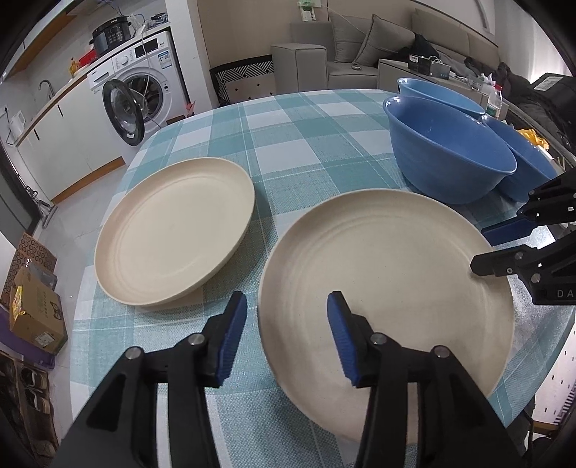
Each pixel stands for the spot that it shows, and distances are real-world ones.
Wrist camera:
The distance separating the point at (x=251, y=204) and the point at (x=158, y=257) is roughly 4.4 in.
Measured from the camera, the point at (x=463, y=266) is 5.8 in away.
From where the picture was taken, the point at (x=123, y=198) is about 8.9 in away.
